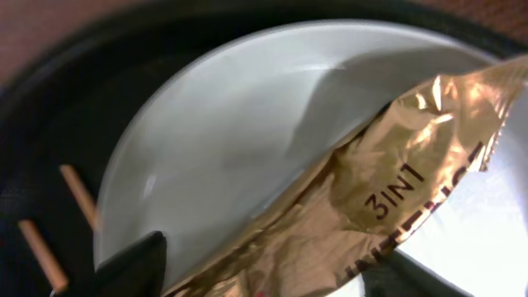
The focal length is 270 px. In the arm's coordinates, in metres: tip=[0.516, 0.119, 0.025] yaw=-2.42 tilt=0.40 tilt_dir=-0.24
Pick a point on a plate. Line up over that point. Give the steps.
Plate: at (244, 116)
Spot straight below the gripper: (273, 223)
Offset right in the image ≈ -0.012 m
Offset up in the image ≈ 0.045 m
Image right, in the arm's axes = (cos(yaw), sin(yaw)) = (cos(-2.42), sin(-2.42)) = (-0.751, -0.661)
Image up, in the arm's axes = (-sin(yaw), cos(yaw)) = (0.661, -0.751)
Move = offset right × image right + offset up × image up = -0.012 × (-0.751, -0.661) + 0.045 × (0.661, -0.751) = (0.039, -0.026) m
Target = tip + move = (0.516, 0.119) + (0.039, -0.026) = (0.555, 0.093) m
Length of the move = √(0.039² + (-0.026)²) = 0.047 m
Already lined up (within 0.02 m)? 0.047 ≥ 0.02, so no
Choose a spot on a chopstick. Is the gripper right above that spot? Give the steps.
Chopstick: at (54, 272)
Spot straight below the gripper: (273, 223)
Offset right in the image ≈ -0.125 m
Offset up in the image ≈ -0.042 m
Image right, in the arm's axes = (cos(yaw), sin(yaw)) = (cos(-2.42), sin(-2.42)) = (-0.751, -0.661)
Image up, in the arm's axes = (-sin(yaw), cos(yaw)) = (0.661, -0.751)
Move = offset right × image right + offset up × image up = -0.125 × (-0.751, -0.661) + (-0.042) × (0.661, -0.751) = (0.066, 0.114) m
Target = tip + move = (0.516, 0.119) + (0.066, 0.114) = (0.582, 0.233) m
Length of the move = √(0.066² + 0.114²) = 0.132 m
Lined up (within 0.02 m)? 0.132 ≥ 0.02, so no
